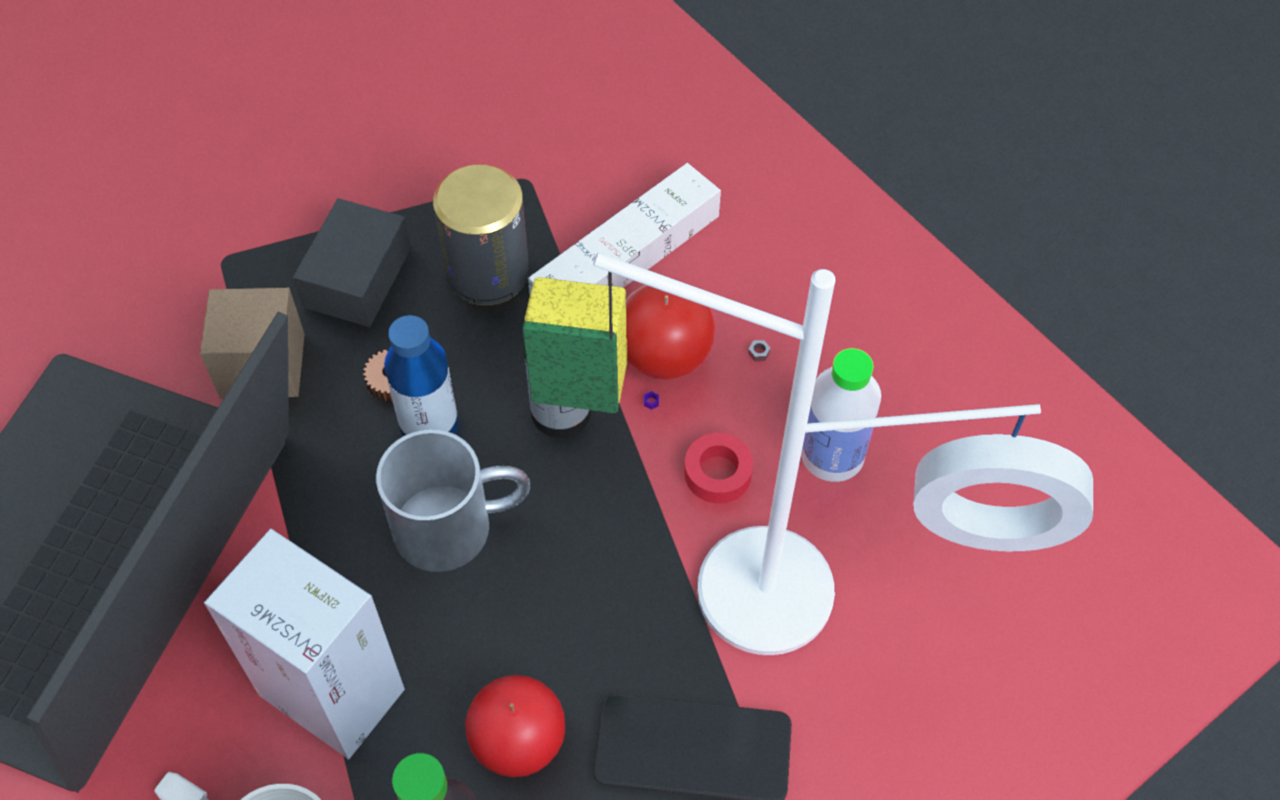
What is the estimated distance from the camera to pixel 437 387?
46.94 inches

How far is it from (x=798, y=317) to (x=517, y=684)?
1.416 ft

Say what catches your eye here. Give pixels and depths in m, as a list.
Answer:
- bottle (419, 379): 1.175 m
- box (308, 642): 0.985 m

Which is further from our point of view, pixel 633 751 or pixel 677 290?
pixel 633 751

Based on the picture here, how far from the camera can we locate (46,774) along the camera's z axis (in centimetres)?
110.5

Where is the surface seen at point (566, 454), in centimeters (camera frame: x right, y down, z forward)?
(-6.1, 4.5, 126.0)

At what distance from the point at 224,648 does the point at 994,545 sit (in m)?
0.585

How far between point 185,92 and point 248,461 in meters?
0.477

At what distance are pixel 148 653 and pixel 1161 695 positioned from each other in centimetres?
76.1

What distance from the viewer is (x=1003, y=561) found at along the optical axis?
3.975 feet

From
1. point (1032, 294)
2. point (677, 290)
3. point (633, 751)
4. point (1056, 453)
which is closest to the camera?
point (677, 290)

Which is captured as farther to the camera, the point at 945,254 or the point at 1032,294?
the point at 1032,294

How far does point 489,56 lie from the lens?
149.1cm

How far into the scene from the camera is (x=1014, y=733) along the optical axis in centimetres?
113.8

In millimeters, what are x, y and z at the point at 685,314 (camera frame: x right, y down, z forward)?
(37, -70, 1243)

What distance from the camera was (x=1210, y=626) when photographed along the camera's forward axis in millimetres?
1184

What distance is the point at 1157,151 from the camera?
8.574 ft

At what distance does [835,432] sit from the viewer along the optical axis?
1.182 m
